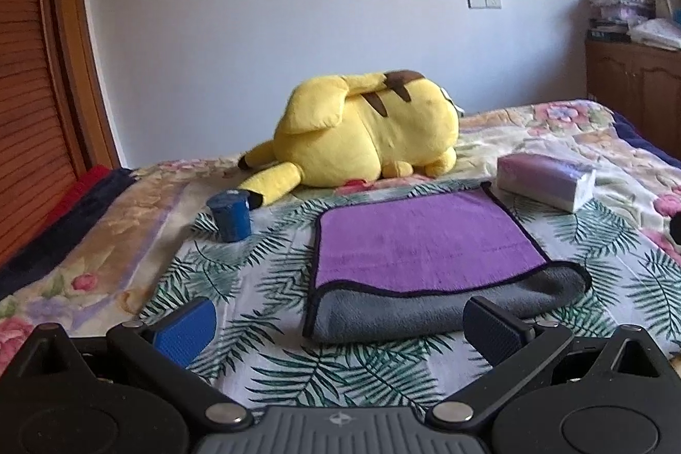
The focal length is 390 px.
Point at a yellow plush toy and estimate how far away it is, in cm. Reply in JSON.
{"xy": [380, 124], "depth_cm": 74.4}
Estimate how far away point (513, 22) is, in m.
1.552
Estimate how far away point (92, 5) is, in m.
1.433
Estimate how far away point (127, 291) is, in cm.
49.0
